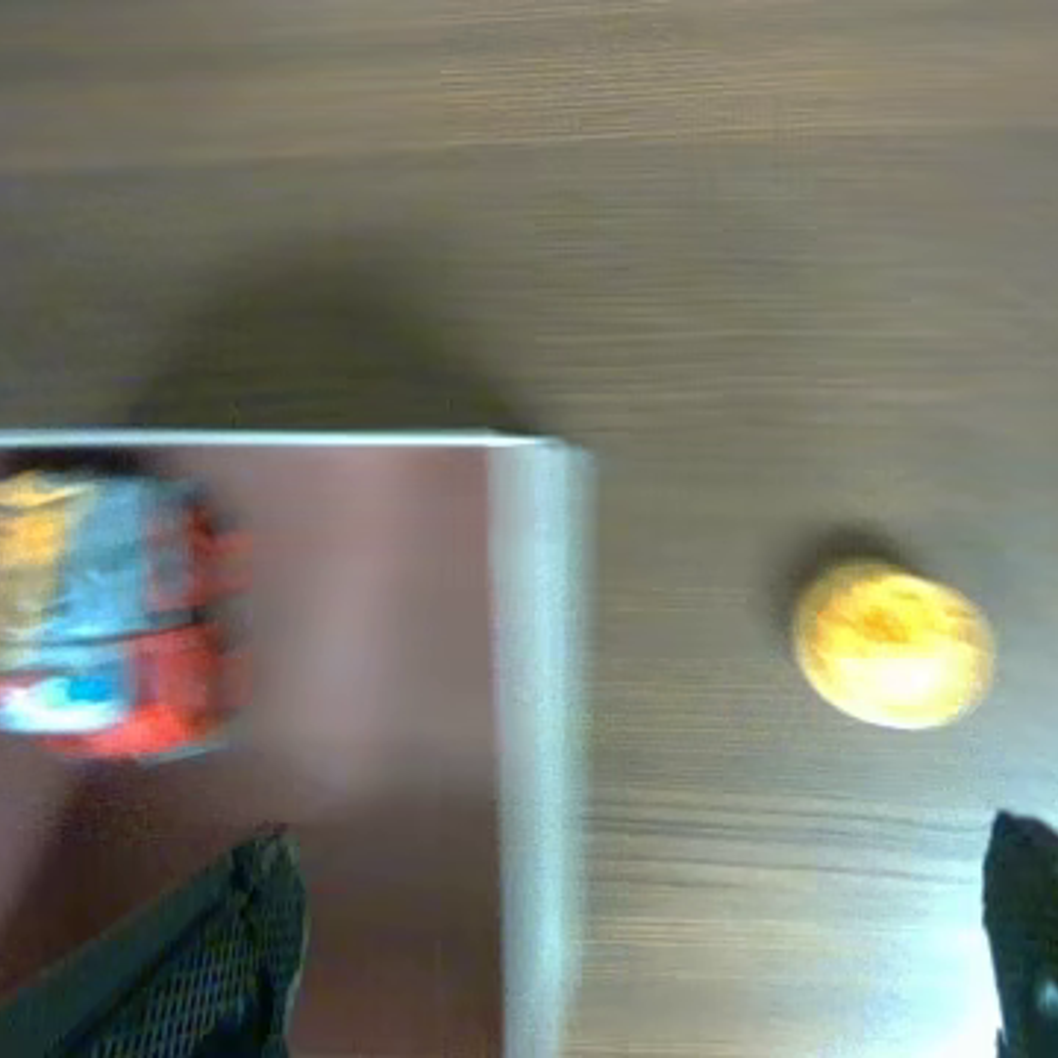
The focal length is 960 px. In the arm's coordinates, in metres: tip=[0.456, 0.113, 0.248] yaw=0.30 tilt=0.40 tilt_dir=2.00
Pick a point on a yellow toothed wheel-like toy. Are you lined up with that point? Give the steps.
Yellow toothed wheel-like toy: pixel (894, 642)
Going straight down, the gripper lands at: (661, 595)
Gap right in the picture ≈ 0.078 m
Gap up in the picture ≈ -0.012 m
Picture right, in the arm's axes = (cos(yaw), sin(yaw)) = (cos(0.30), sin(0.30)) = (0.955, 0.296)
Picture up, in the arm's axes = (-sin(yaw), cos(yaw)) = (-0.296, 0.955)
Move = gap right * picture right + gap up * picture up = 0.078 * (0.955, 0.296) + (-0.012) * (-0.296, 0.955) = (0.078, 0.012) m
New position = tip + move = (0.456, 0.113) + (0.078, 0.012) = (0.534, 0.125) m
Distance to move = sqrt(0.078^2 + 0.012^2) = 0.079 m
Lined up (within 0.02 m)? 0.079 >= 0.02, so no
